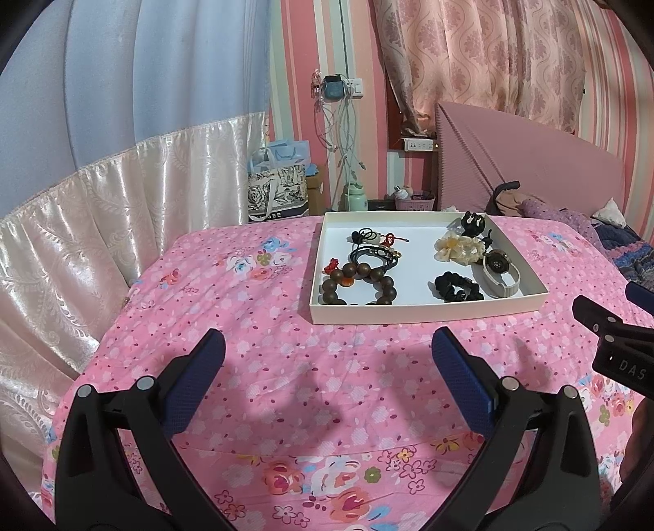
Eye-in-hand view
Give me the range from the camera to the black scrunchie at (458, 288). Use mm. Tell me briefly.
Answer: Approximately 319 millimeters.
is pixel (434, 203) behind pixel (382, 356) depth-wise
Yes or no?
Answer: Yes
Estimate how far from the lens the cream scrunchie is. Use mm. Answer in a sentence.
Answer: The cream scrunchie sits about 365 millimeters away.
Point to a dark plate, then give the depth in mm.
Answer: There isn't a dark plate in this view.
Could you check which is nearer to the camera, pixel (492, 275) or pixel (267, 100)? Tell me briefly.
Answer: Closer: pixel (492, 275)
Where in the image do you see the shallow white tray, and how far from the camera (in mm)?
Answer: (425, 313), 272 millimeters
